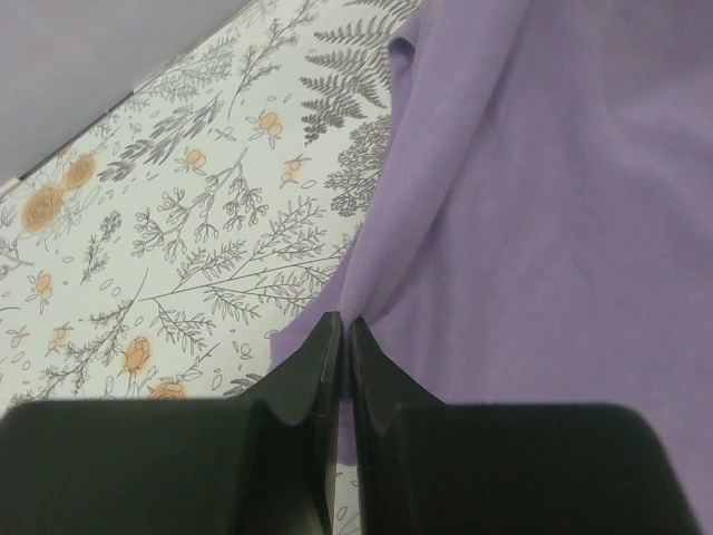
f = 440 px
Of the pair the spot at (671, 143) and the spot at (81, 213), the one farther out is the spot at (81, 213).
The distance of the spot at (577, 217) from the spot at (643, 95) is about 66 mm.
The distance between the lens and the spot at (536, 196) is 208 mm.
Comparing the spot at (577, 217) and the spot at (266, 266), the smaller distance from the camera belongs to the spot at (577, 217).
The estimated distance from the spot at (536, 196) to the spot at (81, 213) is 302 mm.
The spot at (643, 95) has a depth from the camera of 202 mm.
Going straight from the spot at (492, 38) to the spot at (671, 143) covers 110 mm.
